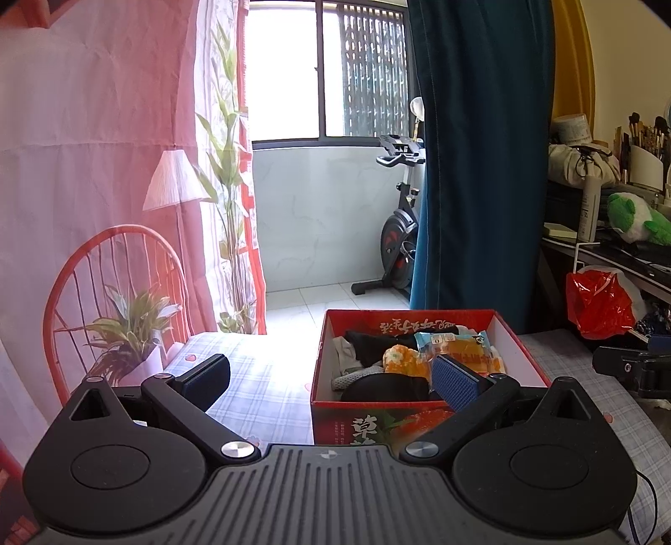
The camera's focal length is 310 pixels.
The potted plant @ (126, 336) vs pixel (248, 279): is the first one nearer the camera? Reply YES or NO. Answer: YES
The spot @ (457, 346) from pixel (276, 258), distance in centimetres? Answer: ~190.0 cm
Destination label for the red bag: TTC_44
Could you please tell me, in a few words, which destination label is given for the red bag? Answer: TTC_44
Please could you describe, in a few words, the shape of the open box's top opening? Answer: Rectangular
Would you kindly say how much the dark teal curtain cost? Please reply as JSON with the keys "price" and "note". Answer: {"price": null, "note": "The price can't be told from the photo."}
Estimate the camera's range to the red cardboard box @ (520, 348). (in centimetres) Answer: ~40.6 cm
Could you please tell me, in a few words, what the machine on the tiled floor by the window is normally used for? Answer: Indoor cycling exercise
